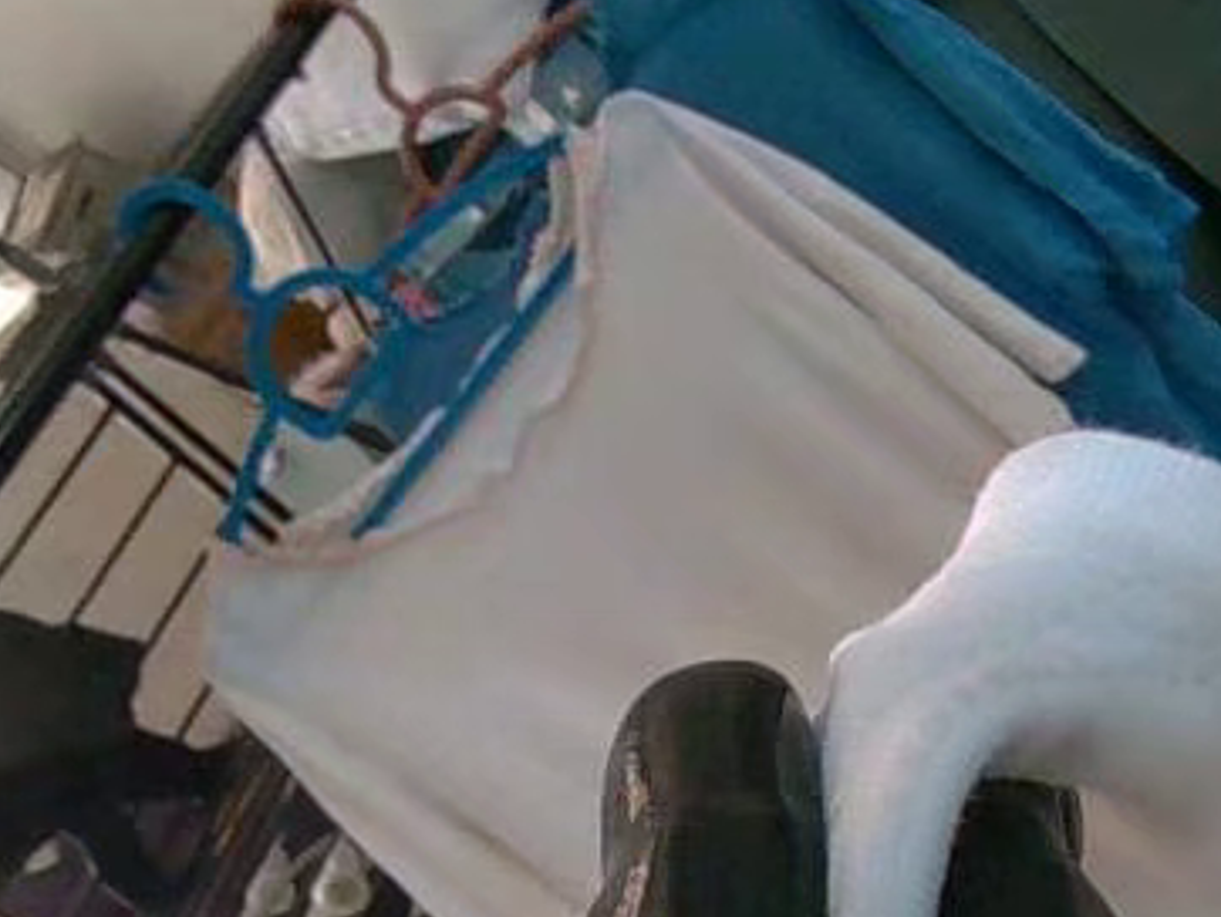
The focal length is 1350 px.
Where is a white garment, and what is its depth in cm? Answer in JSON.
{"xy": [747, 426], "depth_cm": 68.9}
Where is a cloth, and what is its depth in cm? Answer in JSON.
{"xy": [1040, 187], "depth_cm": 68.0}
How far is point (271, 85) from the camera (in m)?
0.687
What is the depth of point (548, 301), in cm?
65.6
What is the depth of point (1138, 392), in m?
0.742
